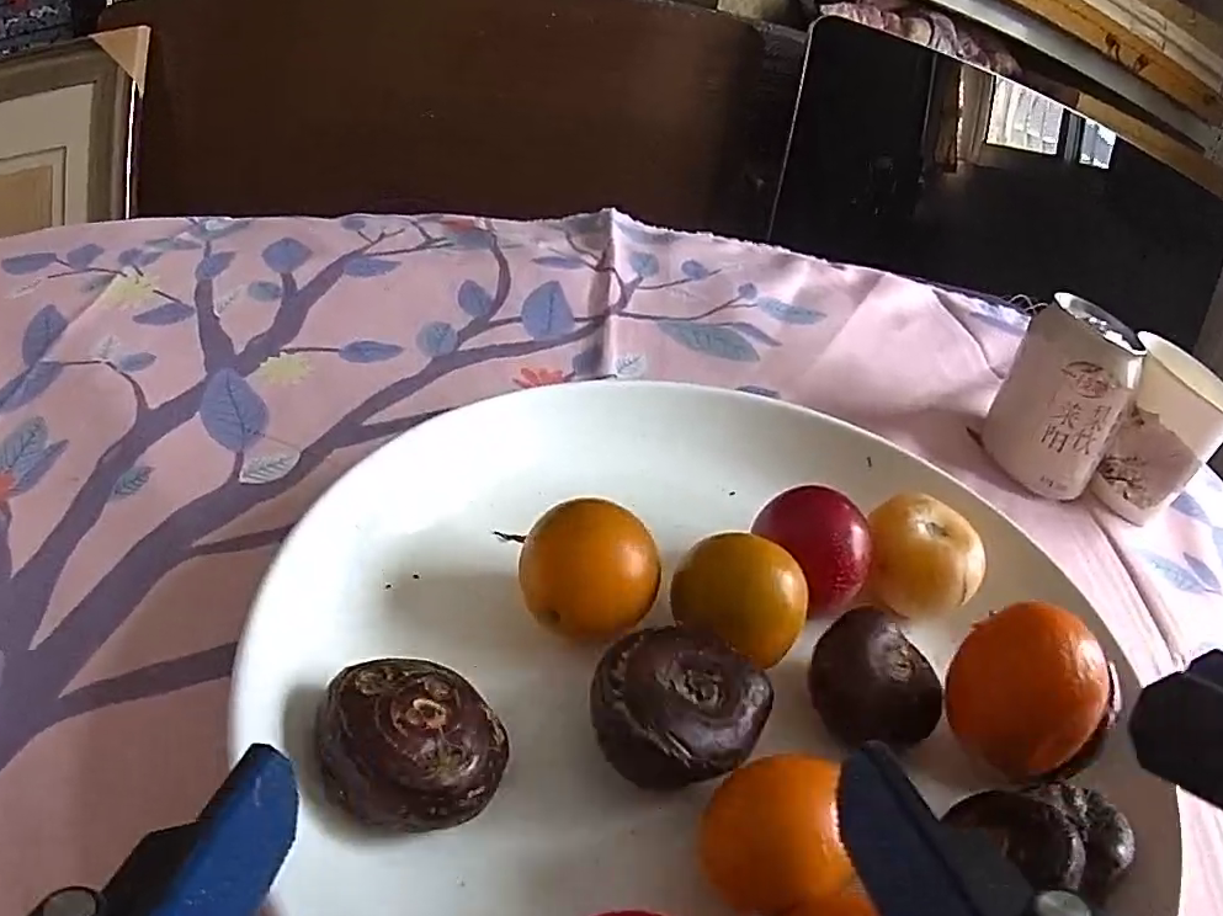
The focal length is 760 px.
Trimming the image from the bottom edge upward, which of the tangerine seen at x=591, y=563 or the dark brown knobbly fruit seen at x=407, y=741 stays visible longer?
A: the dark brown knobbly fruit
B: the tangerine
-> B: the tangerine
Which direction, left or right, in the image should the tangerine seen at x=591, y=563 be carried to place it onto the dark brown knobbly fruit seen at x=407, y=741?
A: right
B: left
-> B: left
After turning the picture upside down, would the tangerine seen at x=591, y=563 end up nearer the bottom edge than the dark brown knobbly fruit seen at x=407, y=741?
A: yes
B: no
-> A: yes
